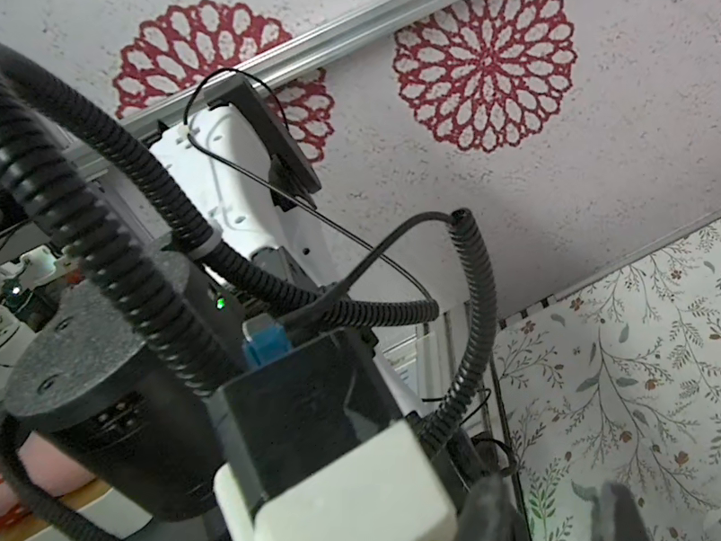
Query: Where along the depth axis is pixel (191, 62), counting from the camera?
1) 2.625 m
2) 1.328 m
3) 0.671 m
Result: 3) 0.671 m
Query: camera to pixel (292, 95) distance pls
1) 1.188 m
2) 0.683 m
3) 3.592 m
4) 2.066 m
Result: 2) 0.683 m
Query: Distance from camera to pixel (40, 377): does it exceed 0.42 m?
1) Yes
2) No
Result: 2) No
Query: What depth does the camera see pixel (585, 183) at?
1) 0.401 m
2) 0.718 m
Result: 2) 0.718 m
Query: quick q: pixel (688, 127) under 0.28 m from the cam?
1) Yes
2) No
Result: 2) No
